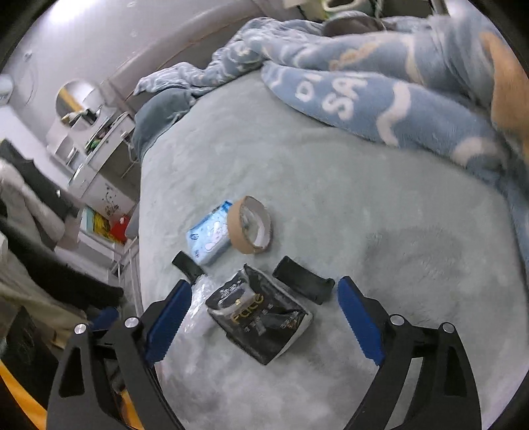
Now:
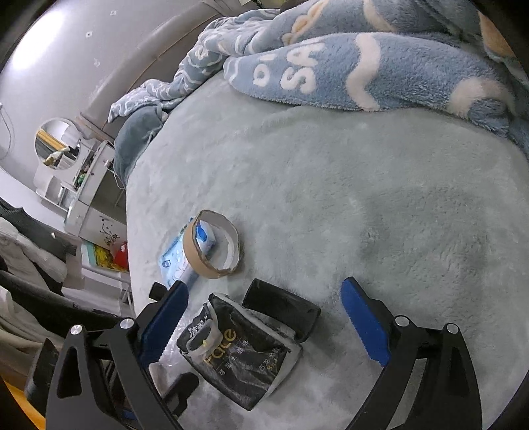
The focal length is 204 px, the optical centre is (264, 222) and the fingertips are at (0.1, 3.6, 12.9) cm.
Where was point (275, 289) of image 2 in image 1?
[302, 267]
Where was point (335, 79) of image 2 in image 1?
[369, 114]
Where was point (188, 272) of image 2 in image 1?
[219, 246]
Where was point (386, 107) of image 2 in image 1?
[404, 146]
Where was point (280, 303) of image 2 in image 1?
[304, 277]
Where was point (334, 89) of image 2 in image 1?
[366, 122]
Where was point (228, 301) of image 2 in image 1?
[260, 271]
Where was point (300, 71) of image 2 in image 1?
[341, 99]
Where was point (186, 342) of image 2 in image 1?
[218, 301]
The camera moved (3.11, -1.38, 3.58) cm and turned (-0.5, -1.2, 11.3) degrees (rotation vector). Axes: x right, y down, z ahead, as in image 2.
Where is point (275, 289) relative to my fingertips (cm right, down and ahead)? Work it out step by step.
Match in image 1: (302, 267)
Lens distortion: small
With the camera's turn undone = (302, 267) rotated by (0.5, 1.2, -11.3) degrees = (314, 257)
Disparity in x = 314 - 275 = 39 px
Pixels from centre = 314 - 264 = 50 px
Depth = (focal length * move right - pixels from centre * move ahead) / disparity = (204 * 3.11 - 50 * 3.58) / 39 = (634.44 - 179) / 39 = 455.44 / 39 = 11.7 cm
Right of the camera ≈ 0.7 cm
Down from the camera ≈ 4.0 cm
From the fingertips = (right, down, depth) - fingertips = (0.7, 4.0, 11.7) - (0.1, 3.6, 12.9) = (0.6, 0.4, -1.2) cm
Between the fingers? yes
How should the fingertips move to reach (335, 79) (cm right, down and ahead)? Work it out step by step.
Match in image 1: (369, 114)
Lens distortion: too large to triangulate
Depth ≈ 14.2 cm
Right of the camera ≈ 6.5 cm
Down from the camera ≈ -13.0 cm
From the fingertips = (right, down, depth) - fingertips = (6.5, -13.0, 14.2) - (0.1, 3.6, 12.9) = (6.4, -16.6, 1.3) cm
Between the fingers? no
